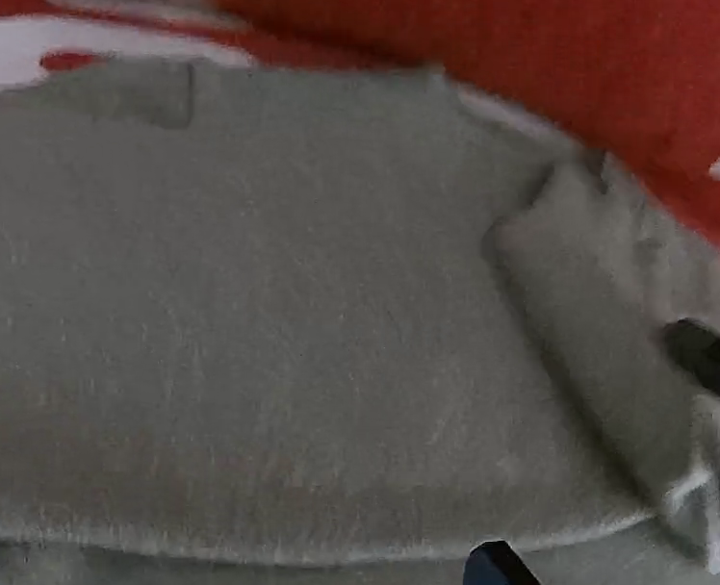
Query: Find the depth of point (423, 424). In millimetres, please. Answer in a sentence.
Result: It's about 208 millimeters away.
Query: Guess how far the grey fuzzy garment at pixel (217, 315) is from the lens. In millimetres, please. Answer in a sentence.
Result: Its depth is about 191 millimeters.
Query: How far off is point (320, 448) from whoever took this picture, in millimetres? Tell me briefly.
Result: 187 millimeters from the camera.
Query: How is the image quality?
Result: Dim and somewhat blurry
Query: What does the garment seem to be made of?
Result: Soft, fuzzy knit or fleece fabric
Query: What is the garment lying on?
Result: It is lying on a red and white patterned cloth.
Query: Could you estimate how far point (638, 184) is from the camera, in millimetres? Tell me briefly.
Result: Looks like 346 millimeters.
